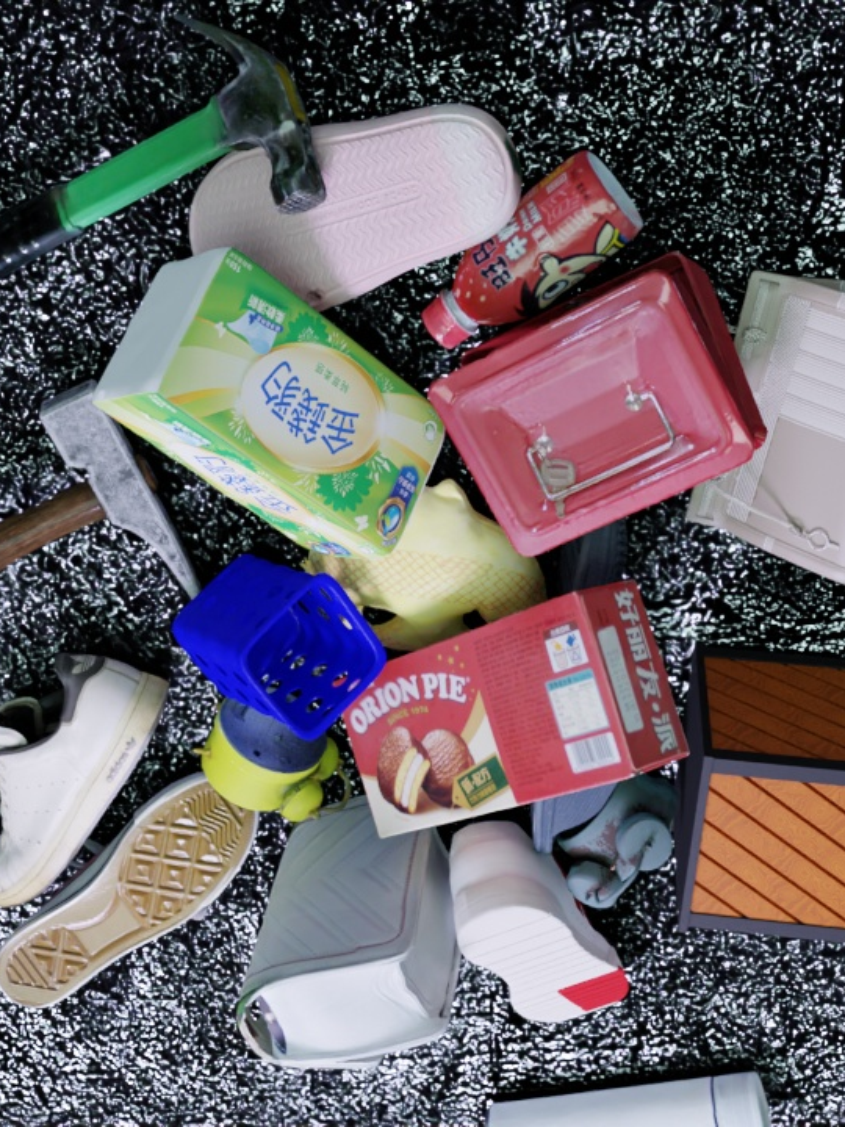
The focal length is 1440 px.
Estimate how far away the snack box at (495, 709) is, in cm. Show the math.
Opposite edges: (355, 765), (665, 666)
Actual size across the line of sight ≈ 20.8 cm
Size in pixels = sqrt((665 - 355)^2 + (765 - 666)^2) = 325 px
Distance from the camera = focal length * actual size / size in pixels = 1440 * 20.8 / 325 = 92.2 cm
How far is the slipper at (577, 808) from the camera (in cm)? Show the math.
Opposite edges: (594, 531), (569, 830)
Actual size across the line of sight ≈ 20.3 cm
Size in pixels = sqrt((594 - 569)^2 + (830 - 531)^2) = 300 px
Distance from the camera = focal length * actual size / size in pixels = 1440 * 20.3 / 300 = 97.4 cm
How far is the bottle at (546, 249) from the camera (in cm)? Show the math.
Opposite edges: (431, 337), (619, 183)
Actual size across the line of sight ≈ 14.4 cm
Size in pixels = sqrt((619 - 431)^2 + (337 - 183)^2) = 243 px
Distance from the camera = focal length * actual size / size in pixels = 1440 * 14.4 / 243 = 85.3 cm
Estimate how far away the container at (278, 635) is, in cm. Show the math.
Opposite edges: (220, 572), (347, 708)
Actual size across the line of sight ≈ 12.4 cm
Size in pixels = sqrt((347 - 220)^2 + (708 - 572)^2) = 186 px
Distance from the camera = focal length * actual size / size in pixels = 1440 * 12.4 / 186 = 96.0 cm
